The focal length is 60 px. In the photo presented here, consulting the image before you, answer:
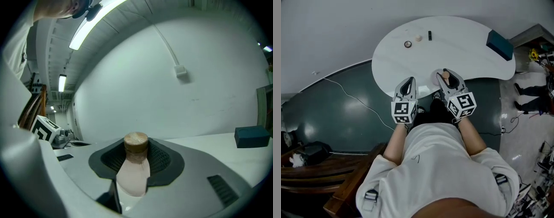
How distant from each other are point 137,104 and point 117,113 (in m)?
0.345

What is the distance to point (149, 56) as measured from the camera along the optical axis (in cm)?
58.9

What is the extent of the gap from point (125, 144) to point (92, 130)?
1.834 m

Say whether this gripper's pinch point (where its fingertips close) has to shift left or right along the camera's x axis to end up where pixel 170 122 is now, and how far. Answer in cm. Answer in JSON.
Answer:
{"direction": "right", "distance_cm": 31.1}

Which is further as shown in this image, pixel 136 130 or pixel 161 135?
pixel 136 130

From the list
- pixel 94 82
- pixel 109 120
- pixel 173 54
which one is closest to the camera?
pixel 173 54

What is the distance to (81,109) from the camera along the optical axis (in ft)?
5.833

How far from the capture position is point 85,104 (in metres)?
1.533

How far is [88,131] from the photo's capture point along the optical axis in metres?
1.628

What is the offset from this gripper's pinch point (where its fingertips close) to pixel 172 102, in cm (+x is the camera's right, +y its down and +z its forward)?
(32.0, -9.9, 42.5)

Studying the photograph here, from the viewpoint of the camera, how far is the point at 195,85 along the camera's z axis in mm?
418

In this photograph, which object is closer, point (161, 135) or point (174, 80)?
point (174, 80)

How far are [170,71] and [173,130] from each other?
0.552m

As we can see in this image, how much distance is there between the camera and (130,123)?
0.774m

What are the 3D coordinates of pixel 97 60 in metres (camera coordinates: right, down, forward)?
(-0.907, -1.101, 1.145)

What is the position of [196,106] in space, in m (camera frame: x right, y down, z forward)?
(0.496, -0.011, 0.431)

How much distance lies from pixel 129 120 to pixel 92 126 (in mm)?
1188

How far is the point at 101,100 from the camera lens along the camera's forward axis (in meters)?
1.061

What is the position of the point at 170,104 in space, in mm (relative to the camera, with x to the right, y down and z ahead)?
(300, -35, 540)

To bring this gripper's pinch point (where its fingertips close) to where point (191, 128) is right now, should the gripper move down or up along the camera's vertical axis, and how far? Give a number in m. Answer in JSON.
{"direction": "down", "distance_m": 0.127}

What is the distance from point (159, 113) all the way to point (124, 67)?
0.729 metres

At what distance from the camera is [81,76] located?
5.807 ft

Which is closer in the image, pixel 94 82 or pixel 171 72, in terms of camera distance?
pixel 171 72

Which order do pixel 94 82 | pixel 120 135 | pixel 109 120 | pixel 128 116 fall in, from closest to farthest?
pixel 128 116, pixel 120 135, pixel 109 120, pixel 94 82

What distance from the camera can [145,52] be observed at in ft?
1.989

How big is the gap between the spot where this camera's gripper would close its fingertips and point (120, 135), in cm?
87.9

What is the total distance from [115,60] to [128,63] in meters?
0.314
